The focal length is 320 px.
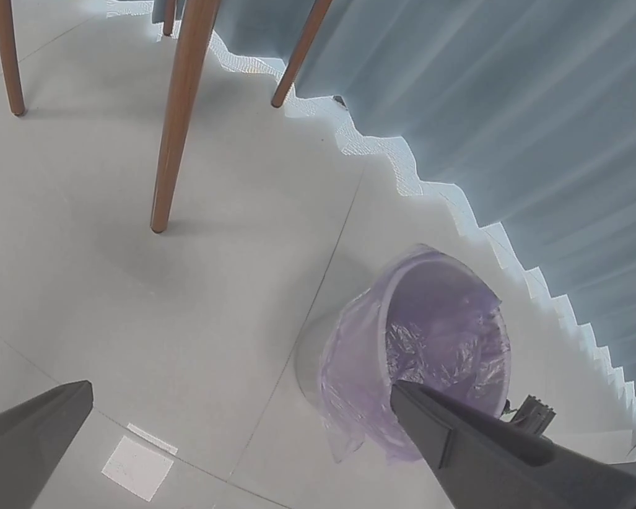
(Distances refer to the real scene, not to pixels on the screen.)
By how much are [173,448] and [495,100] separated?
0.843 metres

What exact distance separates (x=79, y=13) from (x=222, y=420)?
0.978m

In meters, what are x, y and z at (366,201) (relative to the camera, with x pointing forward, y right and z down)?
(0.730, 0.112, -0.118)

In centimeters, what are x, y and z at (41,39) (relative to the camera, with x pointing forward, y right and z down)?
(45.7, -60.7, -50.1)

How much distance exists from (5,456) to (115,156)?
1.860 feet

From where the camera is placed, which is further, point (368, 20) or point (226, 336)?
point (368, 20)

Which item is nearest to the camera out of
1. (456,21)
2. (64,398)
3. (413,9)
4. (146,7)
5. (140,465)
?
(64,398)

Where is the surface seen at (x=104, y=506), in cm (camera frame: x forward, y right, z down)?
(30.3, -26.0, 35.2)

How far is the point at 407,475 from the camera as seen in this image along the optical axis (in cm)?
54.4

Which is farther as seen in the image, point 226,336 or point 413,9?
point 413,9

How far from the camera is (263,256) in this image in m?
0.553

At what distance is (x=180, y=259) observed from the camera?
47.7 centimetres

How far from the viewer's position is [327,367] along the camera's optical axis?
0.329m

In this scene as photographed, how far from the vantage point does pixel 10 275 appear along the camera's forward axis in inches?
13.01

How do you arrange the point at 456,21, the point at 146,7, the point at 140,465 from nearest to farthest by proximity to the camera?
the point at 140,465 → the point at 456,21 → the point at 146,7

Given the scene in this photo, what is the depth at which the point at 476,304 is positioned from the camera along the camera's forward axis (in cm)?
41.4

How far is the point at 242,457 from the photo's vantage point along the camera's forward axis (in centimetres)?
42.3

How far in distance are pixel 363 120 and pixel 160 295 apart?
1.918 feet

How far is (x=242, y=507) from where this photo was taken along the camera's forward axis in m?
0.396

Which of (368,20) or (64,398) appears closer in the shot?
(64,398)

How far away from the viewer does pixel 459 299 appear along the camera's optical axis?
411 millimetres

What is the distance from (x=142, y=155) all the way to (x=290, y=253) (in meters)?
0.327

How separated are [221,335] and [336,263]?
0.857ft
